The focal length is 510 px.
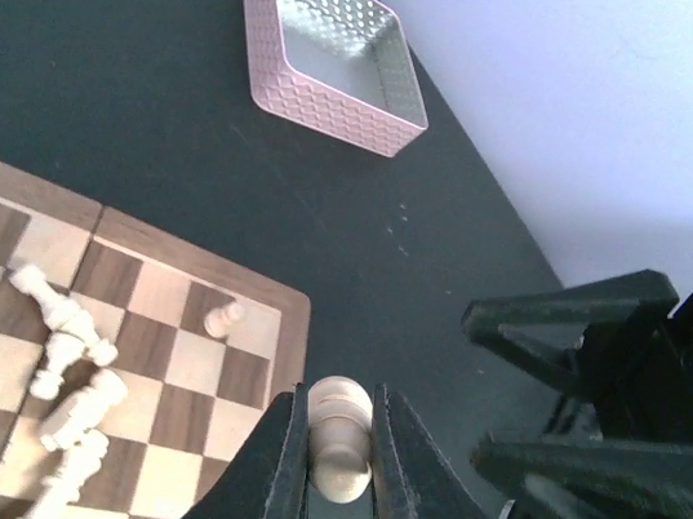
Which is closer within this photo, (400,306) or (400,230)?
(400,306)

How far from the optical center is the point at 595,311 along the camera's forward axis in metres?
0.196

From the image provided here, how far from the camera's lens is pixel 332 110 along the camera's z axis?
1.453 feet

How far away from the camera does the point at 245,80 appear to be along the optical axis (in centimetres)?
43.0

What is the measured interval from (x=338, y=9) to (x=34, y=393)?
479 millimetres

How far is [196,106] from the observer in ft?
1.257

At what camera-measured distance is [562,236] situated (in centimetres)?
68.8

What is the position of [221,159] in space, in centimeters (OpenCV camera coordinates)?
(-9.5, -7.6, 37.9)

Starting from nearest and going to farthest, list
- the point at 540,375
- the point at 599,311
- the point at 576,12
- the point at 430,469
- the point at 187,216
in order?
the point at 430,469, the point at 599,311, the point at 540,375, the point at 187,216, the point at 576,12

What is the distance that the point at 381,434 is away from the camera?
7.3cm

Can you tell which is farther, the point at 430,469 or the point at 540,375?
the point at 540,375

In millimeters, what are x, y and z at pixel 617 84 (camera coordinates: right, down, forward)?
(320, -206, 590)

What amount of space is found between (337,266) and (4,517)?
0.873ft

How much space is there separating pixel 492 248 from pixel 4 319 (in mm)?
487

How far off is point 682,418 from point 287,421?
170 mm

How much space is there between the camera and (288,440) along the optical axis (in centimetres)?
7.1

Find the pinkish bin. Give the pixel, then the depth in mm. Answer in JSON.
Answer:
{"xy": [332, 50], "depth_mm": 542}

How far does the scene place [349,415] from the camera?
0.095m
